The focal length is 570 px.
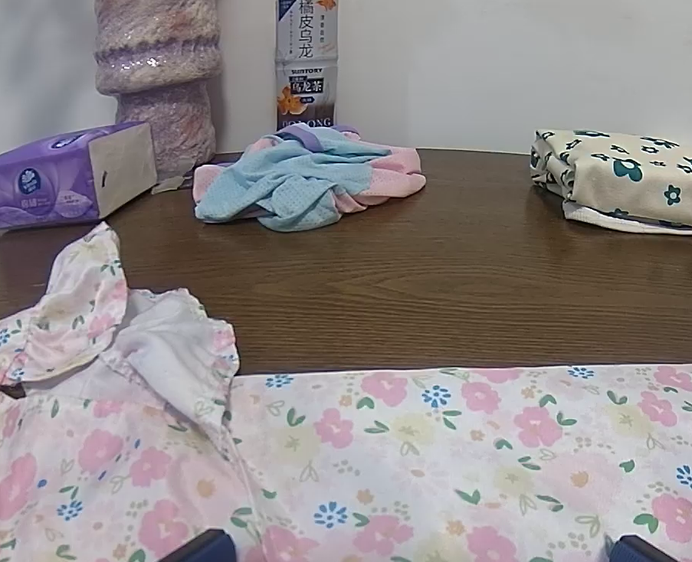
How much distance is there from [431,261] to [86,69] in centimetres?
55.1

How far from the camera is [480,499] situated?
0.492 ft

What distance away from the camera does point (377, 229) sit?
1.232 feet

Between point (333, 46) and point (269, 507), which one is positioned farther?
point (333, 46)

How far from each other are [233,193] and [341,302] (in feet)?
0.533

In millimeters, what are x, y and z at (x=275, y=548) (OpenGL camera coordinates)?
(-21, -71, -141)

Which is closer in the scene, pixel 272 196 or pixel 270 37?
pixel 272 196

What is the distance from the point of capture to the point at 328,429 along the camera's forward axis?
183 millimetres

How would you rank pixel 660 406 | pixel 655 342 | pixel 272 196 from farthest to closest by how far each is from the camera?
pixel 272 196, pixel 655 342, pixel 660 406

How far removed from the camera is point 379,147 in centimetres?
47.3

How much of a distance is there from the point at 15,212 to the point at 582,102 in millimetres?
578

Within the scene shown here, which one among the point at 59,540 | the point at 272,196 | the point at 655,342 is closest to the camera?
the point at 59,540

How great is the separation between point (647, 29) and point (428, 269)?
17.93 inches

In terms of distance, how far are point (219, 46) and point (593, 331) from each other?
53.1cm

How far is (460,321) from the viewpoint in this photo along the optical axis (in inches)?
10.37

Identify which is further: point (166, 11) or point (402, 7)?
point (402, 7)

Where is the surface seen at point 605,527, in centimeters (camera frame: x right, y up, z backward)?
(7.3, -6.8, -13.6)

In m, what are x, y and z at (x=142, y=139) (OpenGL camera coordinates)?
(-0.182, 0.133, -0.479)

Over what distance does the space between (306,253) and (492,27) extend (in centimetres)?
38.5

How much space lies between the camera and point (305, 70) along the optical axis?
1.767 feet

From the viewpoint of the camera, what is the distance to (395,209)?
0.412 meters

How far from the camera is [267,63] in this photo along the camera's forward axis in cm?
61.1

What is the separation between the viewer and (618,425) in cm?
17.4
